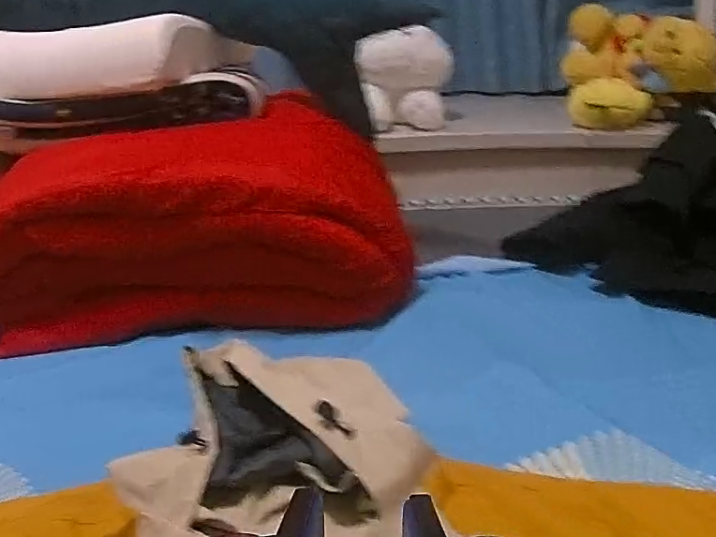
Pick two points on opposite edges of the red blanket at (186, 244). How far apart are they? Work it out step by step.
True span ≈ 24.2 cm
Edge pixels: (176, 128), (194, 326)
Span in pixels = √((194 − 176)² + (326 − 128)²) = 199 px
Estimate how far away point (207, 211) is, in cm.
75.3
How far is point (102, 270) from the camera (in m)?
0.81
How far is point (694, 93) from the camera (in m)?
1.23
